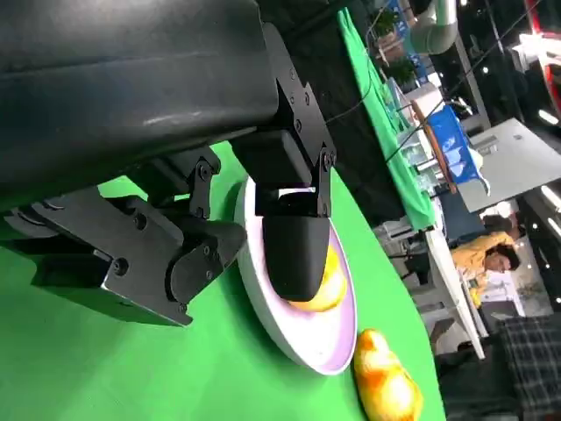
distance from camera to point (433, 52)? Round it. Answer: 145 cm
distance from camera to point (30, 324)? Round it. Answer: 13 cm
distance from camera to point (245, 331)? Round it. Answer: 24 cm
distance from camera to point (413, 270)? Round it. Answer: 304 cm
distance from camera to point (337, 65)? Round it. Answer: 86 cm
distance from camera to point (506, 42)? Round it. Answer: 479 cm
